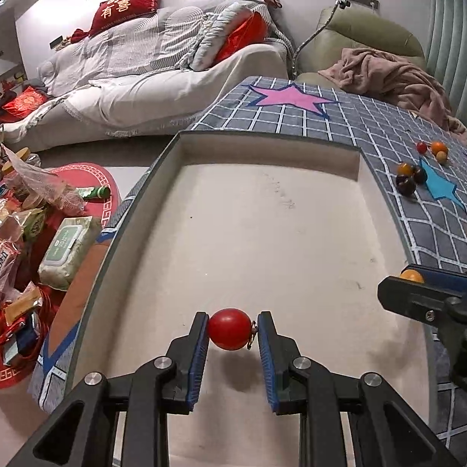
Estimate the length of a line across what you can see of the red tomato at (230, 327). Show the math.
Real span ≈ 2.2 cm
Edge pixels: (230, 308), (230, 351)
Span in the image = 351 - 308 = 43 px
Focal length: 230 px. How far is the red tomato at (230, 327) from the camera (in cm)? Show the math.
Distance from the camera = focal length * real span / span in the image = 230 * 2.2 / 43 = 11.8 cm
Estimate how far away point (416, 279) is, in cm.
10.5
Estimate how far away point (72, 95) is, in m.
1.014
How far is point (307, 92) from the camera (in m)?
0.430
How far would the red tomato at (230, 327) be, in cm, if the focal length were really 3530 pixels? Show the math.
Distance from the camera = focal length * real span / span in the image = 3530 * 2.2 / 43 = 180.6 cm
